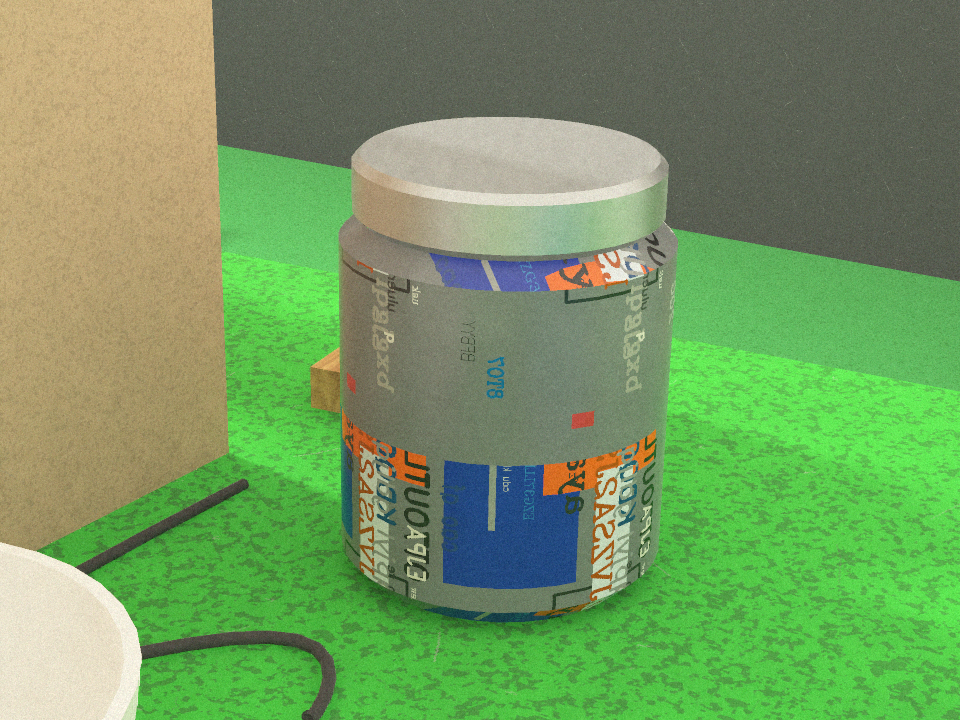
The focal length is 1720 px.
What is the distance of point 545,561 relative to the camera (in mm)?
393

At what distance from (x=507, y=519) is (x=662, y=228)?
0.251 ft

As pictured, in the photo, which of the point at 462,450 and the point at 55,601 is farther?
the point at 462,450

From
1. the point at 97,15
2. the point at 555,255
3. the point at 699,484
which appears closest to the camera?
the point at 555,255

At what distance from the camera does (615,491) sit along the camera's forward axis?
39.5 cm

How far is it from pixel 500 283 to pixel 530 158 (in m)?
0.039

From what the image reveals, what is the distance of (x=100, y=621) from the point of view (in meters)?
0.324

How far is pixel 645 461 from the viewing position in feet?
1.317

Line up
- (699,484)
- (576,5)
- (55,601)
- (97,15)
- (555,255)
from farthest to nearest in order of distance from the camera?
(576,5) > (699,484) > (97,15) > (555,255) > (55,601)

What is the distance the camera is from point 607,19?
11.987 feet

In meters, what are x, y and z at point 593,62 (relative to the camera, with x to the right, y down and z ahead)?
(0.244, -0.639, 3.702)

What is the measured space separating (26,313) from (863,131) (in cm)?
318.2

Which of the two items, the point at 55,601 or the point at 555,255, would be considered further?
the point at 555,255

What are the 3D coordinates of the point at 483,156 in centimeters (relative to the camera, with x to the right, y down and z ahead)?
(0.1, -4.6, 39.3)

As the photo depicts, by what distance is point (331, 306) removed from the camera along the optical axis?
1.982ft

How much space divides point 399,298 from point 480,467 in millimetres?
42

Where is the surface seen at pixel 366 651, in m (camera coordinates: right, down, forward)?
(-0.026, 0.066, 0.391)

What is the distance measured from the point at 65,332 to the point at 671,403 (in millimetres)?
193

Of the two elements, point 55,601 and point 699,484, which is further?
point 699,484

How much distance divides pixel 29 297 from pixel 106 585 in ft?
0.235

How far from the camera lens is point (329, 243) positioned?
3583 millimetres

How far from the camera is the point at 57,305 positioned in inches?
16.54

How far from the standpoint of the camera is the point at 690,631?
402mm
